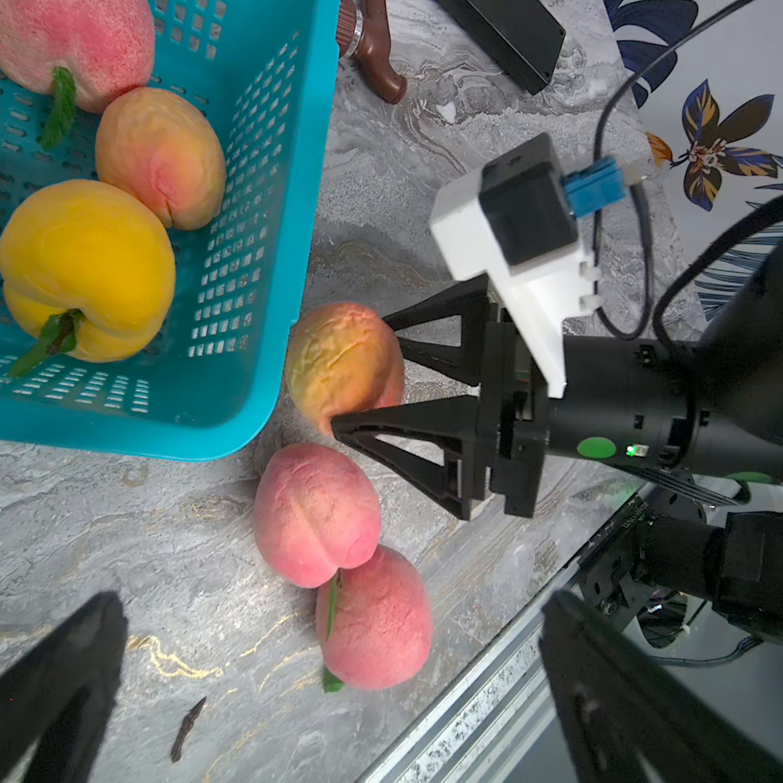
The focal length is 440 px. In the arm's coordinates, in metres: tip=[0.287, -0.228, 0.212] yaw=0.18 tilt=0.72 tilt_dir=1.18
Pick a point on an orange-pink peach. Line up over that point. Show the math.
Orange-pink peach: at (342, 359)
Going straight down, the gripper lands at: (199, 495)
Offset right in the picture ≈ 0.058 m
Offset up in the picture ≈ 0.073 m
Picture right, in the arm's axes = (cos(yaw), sin(yaw)) = (cos(0.18), sin(0.18)) = (0.984, 0.179)
Picture up, in the arm's axes = (-sin(yaw), cos(yaw)) = (-0.179, 0.984)
Move = offset right × picture right + offset up × picture up = 0.058 × (0.984, 0.179) + 0.073 × (-0.179, 0.984) = (0.044, 0.082) m
Goal = tip + move = (0.287, -0.228) + (0.044, 0.082) = (0.331, -0.146) m
Length of the move = √(0.044² + 0.082²) = 0.093 m
Lined up before moving (within 0.02 m)? 0.093 ≥ 0.02, so no
